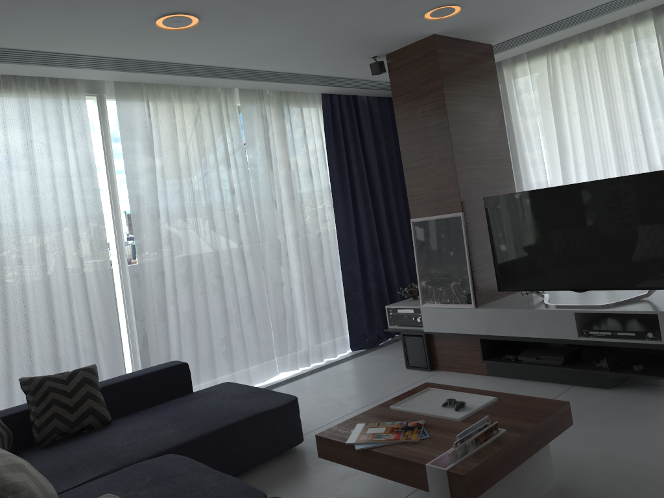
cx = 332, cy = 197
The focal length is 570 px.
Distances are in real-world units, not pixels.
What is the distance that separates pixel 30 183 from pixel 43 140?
0.33 m

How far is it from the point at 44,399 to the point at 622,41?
492cm

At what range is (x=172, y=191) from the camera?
15.0 ft

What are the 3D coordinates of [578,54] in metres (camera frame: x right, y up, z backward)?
(2.14, 1.25, -4.99)

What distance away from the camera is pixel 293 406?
330cm

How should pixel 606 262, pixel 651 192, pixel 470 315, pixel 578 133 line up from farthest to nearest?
pixel 578 133 → pixel 470 315 → pixel 606 262 → pixel 651 192

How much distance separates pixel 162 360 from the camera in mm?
4300

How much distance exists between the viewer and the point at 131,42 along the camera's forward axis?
11.6 ft

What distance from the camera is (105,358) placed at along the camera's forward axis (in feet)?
13.4

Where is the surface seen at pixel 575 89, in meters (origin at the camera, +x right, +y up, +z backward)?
(2.13, 0.95, -5.01)

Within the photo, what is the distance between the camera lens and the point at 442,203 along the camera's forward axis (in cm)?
435

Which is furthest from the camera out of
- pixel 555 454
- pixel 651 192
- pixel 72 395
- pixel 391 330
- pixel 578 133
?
pixel 578 133

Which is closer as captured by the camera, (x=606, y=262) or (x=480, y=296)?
(x=606, y=262)

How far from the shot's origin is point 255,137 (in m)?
5.17

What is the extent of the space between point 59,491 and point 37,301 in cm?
173

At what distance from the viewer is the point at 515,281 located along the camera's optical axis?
13.5 ft

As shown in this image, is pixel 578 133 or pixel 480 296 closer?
pixel 480 296

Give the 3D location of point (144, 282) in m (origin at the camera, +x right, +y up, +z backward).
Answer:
(-1.40, -0.63, -4.28)

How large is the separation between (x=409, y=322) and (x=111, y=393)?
7.64 feet

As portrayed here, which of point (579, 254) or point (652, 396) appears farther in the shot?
point (579, 254)

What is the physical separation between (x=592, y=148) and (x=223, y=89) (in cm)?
324

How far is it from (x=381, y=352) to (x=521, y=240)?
6.42 feet

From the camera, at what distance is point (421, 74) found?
4399 mm
